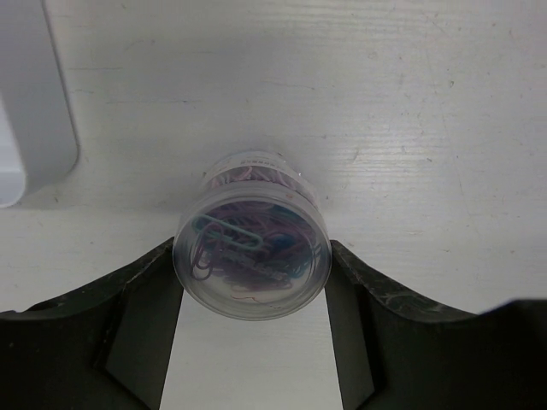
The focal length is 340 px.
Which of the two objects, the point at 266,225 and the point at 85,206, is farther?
the point at 85,206

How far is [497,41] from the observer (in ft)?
0.497

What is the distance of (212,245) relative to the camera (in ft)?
0.446

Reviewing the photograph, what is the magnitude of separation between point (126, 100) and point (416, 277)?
0.197 metres

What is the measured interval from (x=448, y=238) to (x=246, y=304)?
129 millimetres

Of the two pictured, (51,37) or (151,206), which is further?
(151,206)

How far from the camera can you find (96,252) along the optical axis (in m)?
0.213

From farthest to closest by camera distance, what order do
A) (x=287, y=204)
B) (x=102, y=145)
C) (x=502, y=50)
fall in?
(x=102, y=145) > (x=502, y=50) > (x=287, y=204)

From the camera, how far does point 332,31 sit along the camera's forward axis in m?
0.153

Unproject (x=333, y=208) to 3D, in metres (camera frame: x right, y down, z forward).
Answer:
(0.038, 0.000, 0.191)

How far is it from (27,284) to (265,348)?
170 millimetres

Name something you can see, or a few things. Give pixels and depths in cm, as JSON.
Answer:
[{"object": "tray", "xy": [38, 111], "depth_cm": 15.1}]

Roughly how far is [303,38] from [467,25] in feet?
0.240

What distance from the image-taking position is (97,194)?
0.195 metres

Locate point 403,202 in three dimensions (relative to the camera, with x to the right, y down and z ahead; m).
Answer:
(0.077, -0.003, 0.188)

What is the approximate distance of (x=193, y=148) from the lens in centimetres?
18.0

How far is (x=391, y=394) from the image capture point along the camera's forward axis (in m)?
0.071

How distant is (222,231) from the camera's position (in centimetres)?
13.5
